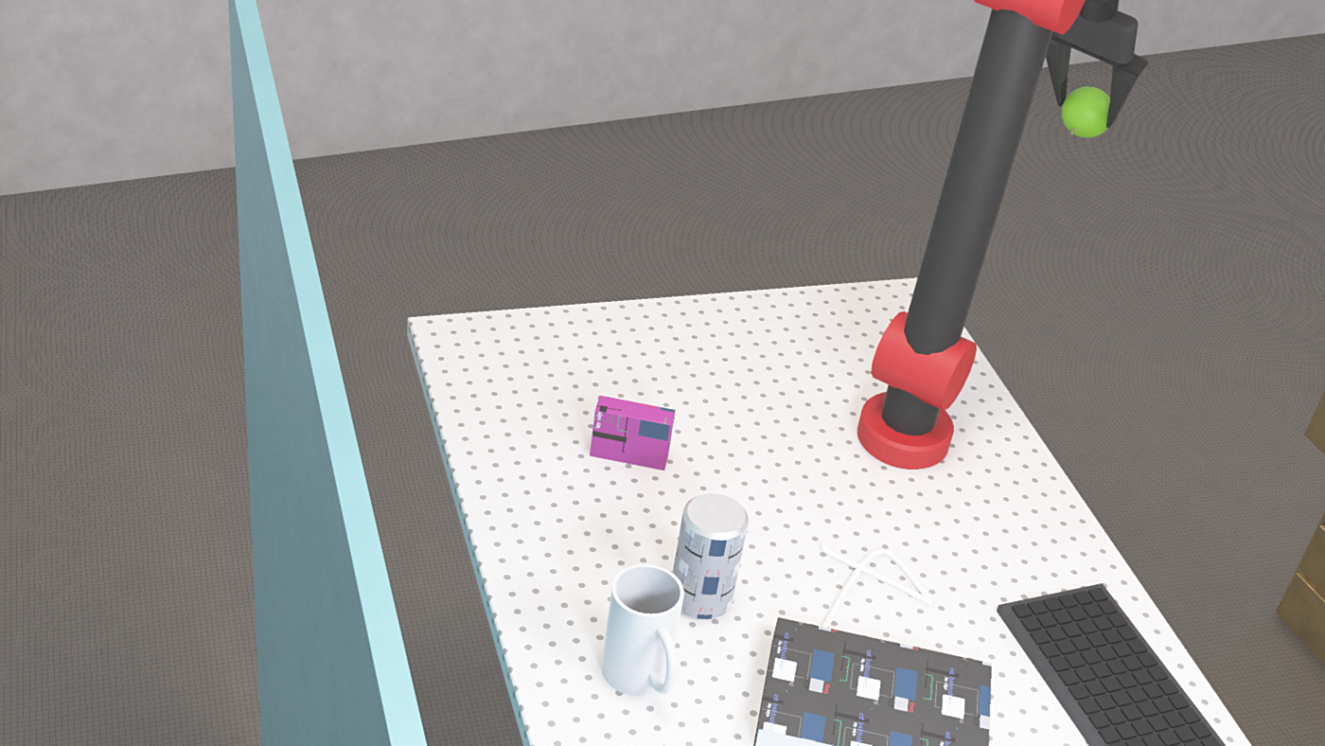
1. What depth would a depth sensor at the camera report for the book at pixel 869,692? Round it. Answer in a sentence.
The distance between the camera and the book at pixel 869,692 comes out to 1.6 m.
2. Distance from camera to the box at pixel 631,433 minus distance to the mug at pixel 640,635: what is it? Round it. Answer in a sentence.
Depth-wise, the box at pixel 631,433 exceeds the mug at pixel 640,635 by 0.3 m.
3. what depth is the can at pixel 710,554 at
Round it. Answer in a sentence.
The range from the camera to the can at pixel 710,554 is 1.7 m.
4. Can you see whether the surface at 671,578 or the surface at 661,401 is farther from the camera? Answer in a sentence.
Of the surface at 671,578 and the surface at 661,401, the one farther from the camera is the surface at 661,401.
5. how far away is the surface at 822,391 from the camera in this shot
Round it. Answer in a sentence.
From the viewpoint of this photo, the surface at 822,391 is 2.1 m away.
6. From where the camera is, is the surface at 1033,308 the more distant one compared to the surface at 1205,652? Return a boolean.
true
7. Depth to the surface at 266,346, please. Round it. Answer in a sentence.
From where the picture was taken, the surface at 266,346 is about 1.7 m away.
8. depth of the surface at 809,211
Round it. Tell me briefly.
The depth at the surface at 809,211 is 4.1 m.
